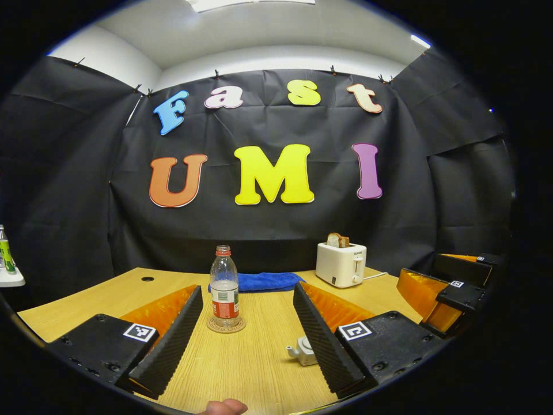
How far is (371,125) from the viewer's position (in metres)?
0.823

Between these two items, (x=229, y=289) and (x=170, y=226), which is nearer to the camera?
(x=229, y=289)

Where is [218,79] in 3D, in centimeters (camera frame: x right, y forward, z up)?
(-31.8, 83.6, 91.2)

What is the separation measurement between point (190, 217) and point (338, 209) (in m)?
0.640

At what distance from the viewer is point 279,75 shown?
2.761ft

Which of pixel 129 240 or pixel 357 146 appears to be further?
pixel 357 146

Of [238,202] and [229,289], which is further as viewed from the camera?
[238,202]

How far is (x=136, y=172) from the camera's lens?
68.7cm

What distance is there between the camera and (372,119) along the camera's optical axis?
2.704ft

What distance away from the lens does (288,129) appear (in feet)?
2.662

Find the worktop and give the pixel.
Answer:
(240, 369)

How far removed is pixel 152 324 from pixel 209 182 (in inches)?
28.86

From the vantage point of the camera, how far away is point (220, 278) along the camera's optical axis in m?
0.304

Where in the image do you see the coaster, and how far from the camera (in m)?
(226,325), 0.298 m

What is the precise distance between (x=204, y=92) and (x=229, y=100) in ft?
0.640

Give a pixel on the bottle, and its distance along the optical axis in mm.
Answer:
(225, 288), 302 mm

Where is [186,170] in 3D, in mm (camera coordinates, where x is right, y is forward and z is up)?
(-392, 732, 192)

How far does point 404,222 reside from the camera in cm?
73.2

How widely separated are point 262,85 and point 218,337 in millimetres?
1206

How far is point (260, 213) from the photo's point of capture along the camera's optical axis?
2.468ft
